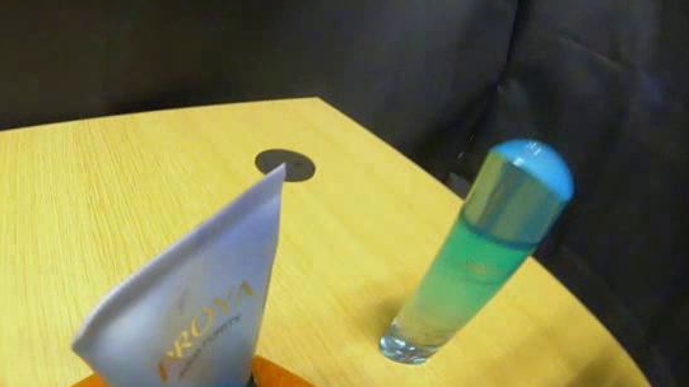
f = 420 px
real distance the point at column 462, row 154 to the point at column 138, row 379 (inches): 27.5
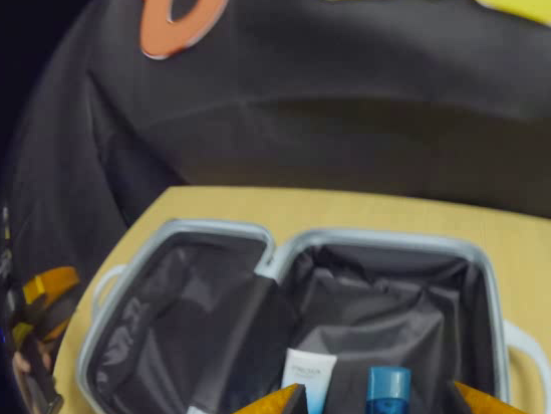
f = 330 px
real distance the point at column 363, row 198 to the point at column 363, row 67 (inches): 10.0
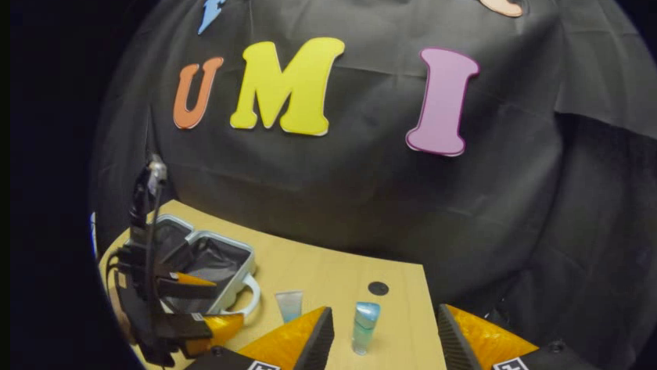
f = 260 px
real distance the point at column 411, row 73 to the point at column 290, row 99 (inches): 13.8
